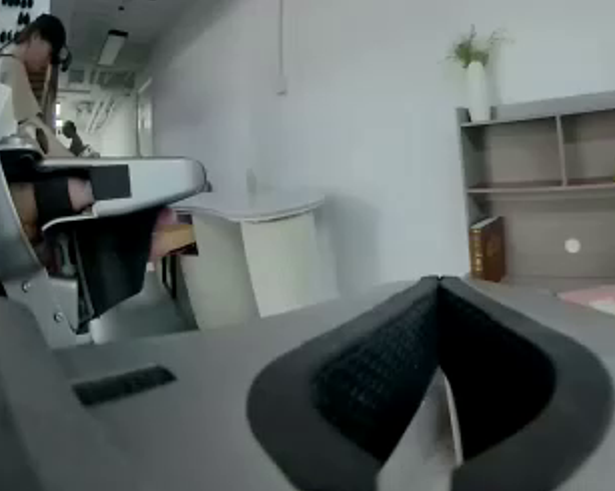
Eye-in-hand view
Q: Taking the spot at (609, 17) as the reference, how far behind it is the spot at (363, 171) in depth?
a) 2 feet
b) 3 feet
A: b)
Q: Taking the spot at (387, 47) as the reference, how far behind it is the spot at (173, 121) in depth?
a) 2 feet
b) 7 feet
c) 5 feet
d) 3 feet
A: b)
Q: Let me know how far beyond the spot at (353, 77) the spot at (197, 139) sits along the viewing direction.
a) 9 feet
b) 5 feet
c) 3 feet
d) 15 feet
A: b)
Q: how far away is the spot at (197, 139) from the spot at (609, 17)
a) 4 feet
b) 10 feet
c) 7 feet
d) 15 feet
A: b)
Q: is the spot at (511, 147) further away than 1.8 feet from cam
a) No
b) Yes
A: b)
Q: The spot at (363, 171) from the spot at (511, 147), distance?
A: 2 feet
Q: What is the Euclidean distance between the spot at (353, 77) and the spot at (173, 121)?
a) 9 feet
b) 1 foot
c) 4 feet
d) 2 feet
A: a)
